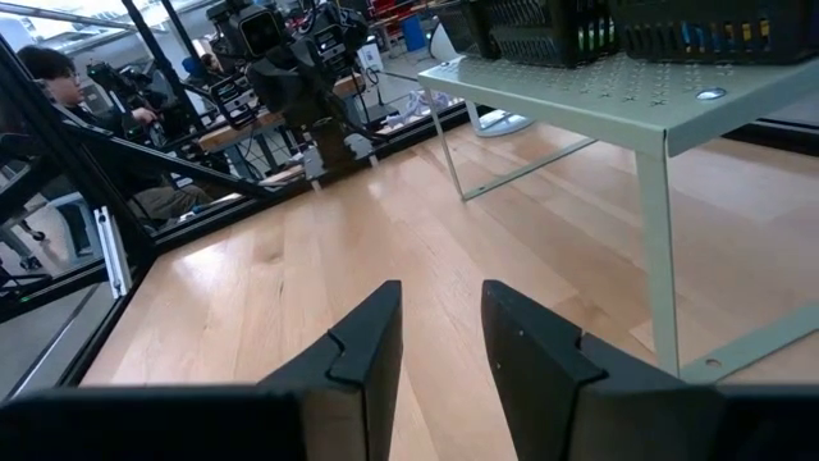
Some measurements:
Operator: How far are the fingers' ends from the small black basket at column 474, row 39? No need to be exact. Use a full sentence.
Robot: The distance separating the small black basket at column 474, row 39 from the fingertips is 0.31 metres.
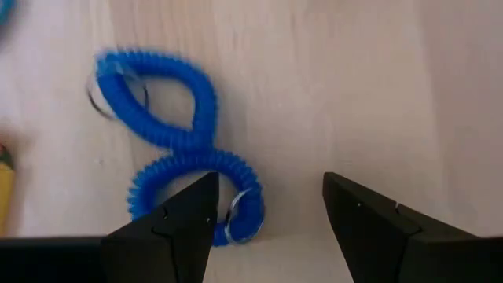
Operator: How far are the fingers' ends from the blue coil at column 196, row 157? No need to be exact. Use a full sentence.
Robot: The distance separating the blue coil at column 196, row 157 from the fingertips is 0.04 metres.
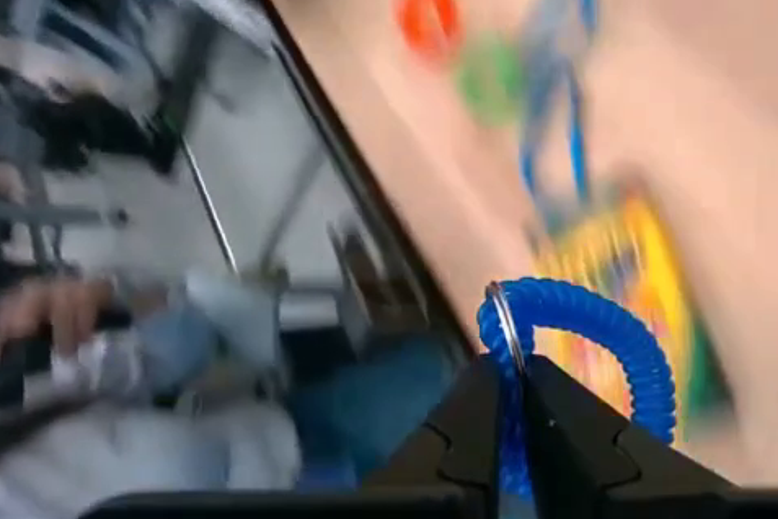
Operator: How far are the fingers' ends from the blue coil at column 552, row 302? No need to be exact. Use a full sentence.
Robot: The distance separating the blue coil at column 552, row 302 from the fingertips is 0.02 metres.
